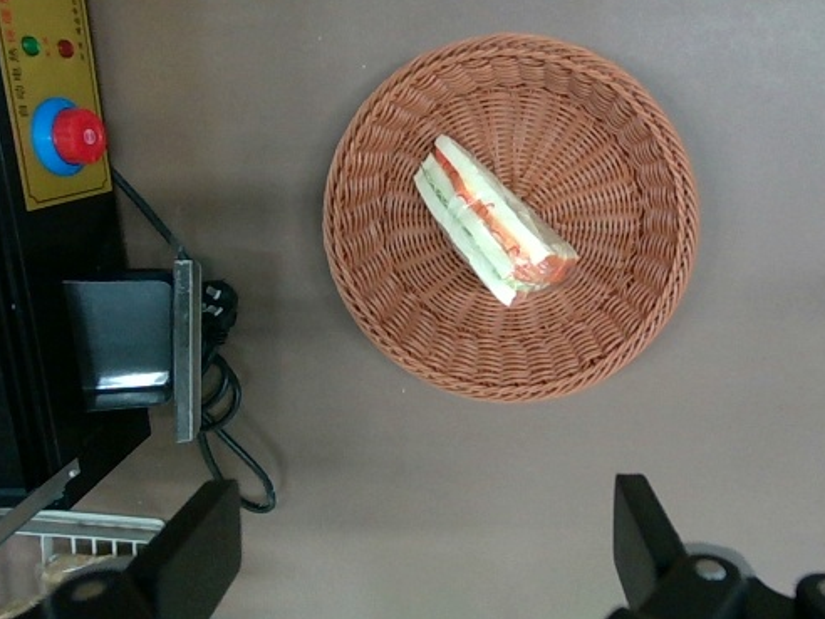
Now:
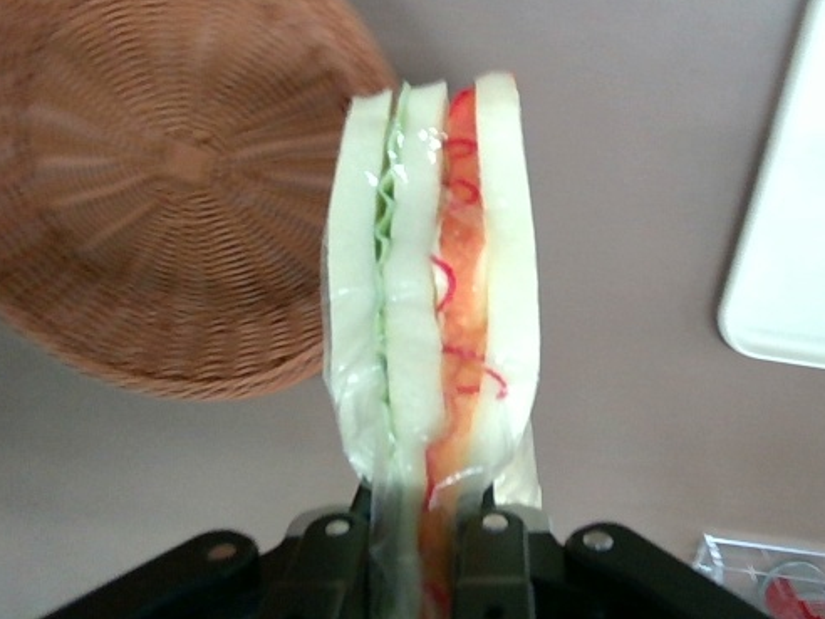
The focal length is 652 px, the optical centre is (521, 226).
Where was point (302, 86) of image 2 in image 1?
[592, 149]
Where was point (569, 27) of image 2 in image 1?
[778, 79]
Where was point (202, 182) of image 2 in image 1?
hidden
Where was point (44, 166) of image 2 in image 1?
[401, 237]
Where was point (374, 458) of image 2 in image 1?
moved
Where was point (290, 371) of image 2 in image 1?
[607, 365]
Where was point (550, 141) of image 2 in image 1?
[772, 165]
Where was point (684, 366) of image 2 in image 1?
out of view
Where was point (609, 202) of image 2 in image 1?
[821, 204]
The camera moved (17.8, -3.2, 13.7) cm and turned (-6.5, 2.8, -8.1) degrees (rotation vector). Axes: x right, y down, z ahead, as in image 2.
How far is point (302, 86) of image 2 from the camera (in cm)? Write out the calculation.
Match in image 1: (592, 149)
Lens distortion: small
Corrected for the turn = (592, 149) rotated by (6.5, -2.8, 8.1) degrees = (577, 82)
Shift in x = 577 - 302 = 275 px
Pixels from centre = 577 - 521 = 56 px
Depth = (focal length × move right - pixels from centre × move ahead) / shift = (652 × 17.8 - 56 × 13.7) / 275 = (11605.6 - 767.2) / 275 = 10838.4 / 275 = 39.4 cm
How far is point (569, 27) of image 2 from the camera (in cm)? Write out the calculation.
Match in image 1: (778, 79)
Lens distortion: small
Corrected for the turn = (778, 79) rotated by (6.5, -2.8, 8.1) degrees = (772, 39)
Shift in x = 772 - 569 = 203 px
Pixels from centre = 772 - 521 = 251 px
Depth = (focal length × move right - pixels from centre × move ahead) / shift = (652 × 17.8 - 251 × 13.7) / 203 = (11605.6 - 3438.7) / 203 = 8166.9 / 203 = 40.2 cm
